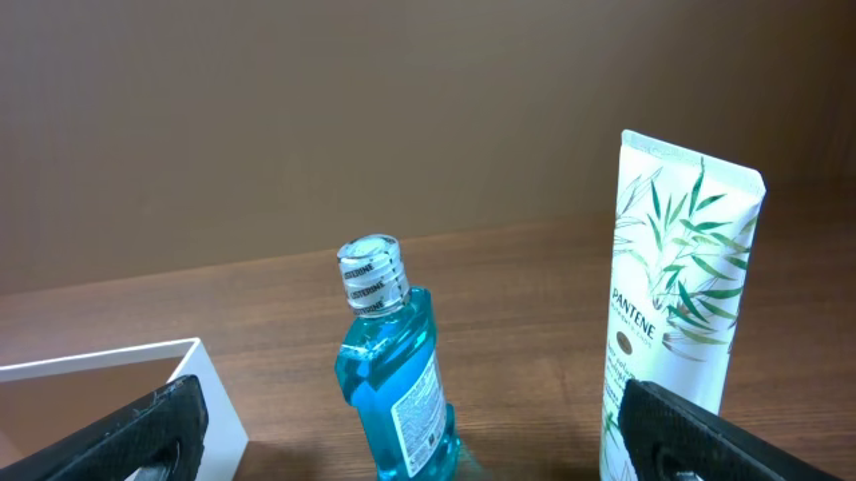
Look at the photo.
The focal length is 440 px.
Which way could the blue mouthwash bottle at pixel (388, 369) slide in the image and risk hitting the white Pantene tube, right or left?
[A] left
[B] right

[B] right

After turning the printed photo 180 degrees, which side of the blue mouthwash bottle at pixel (388, 369) is the white Pantene tube on, left or right?
[A] right
[B] left

[B] left

